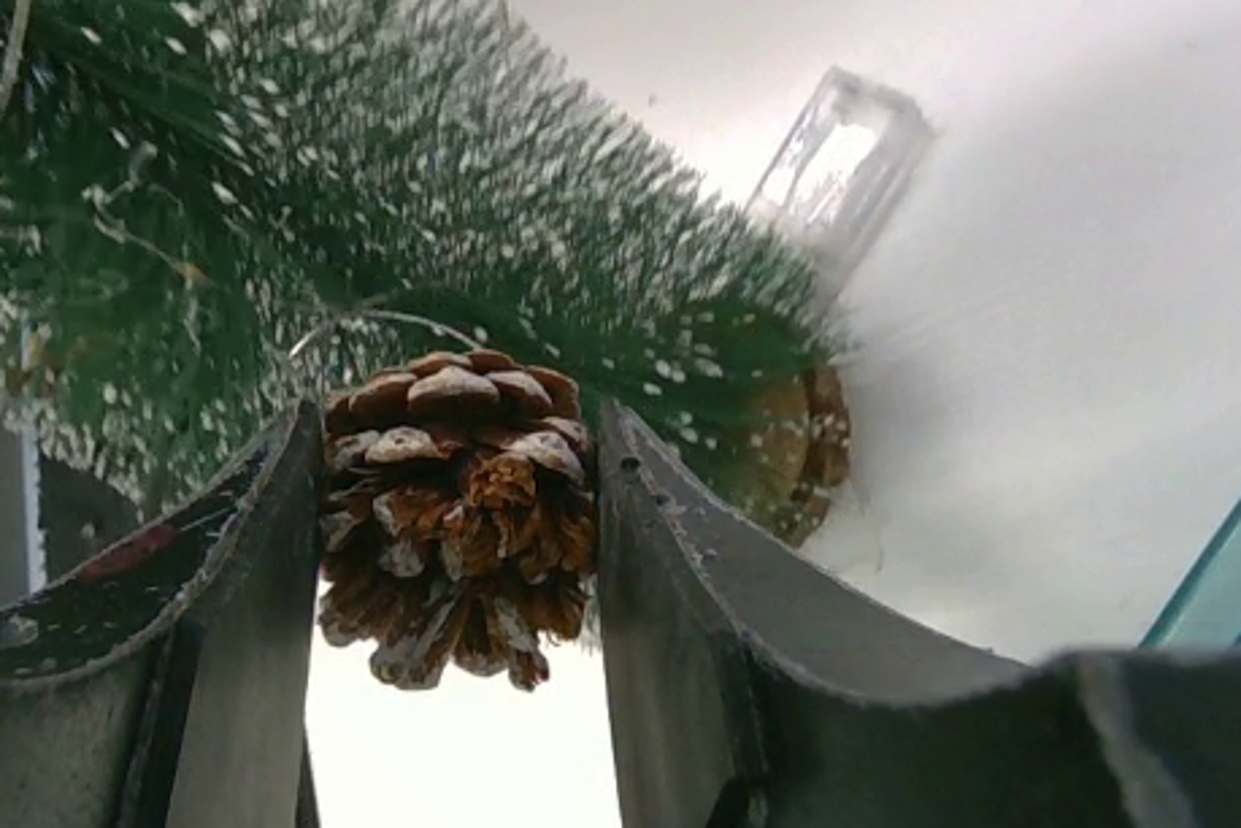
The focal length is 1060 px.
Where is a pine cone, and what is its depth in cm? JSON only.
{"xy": [458, 507], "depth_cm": 12.6}
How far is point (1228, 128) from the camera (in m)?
0.311
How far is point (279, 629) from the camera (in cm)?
7.6
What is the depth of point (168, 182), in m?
0.197
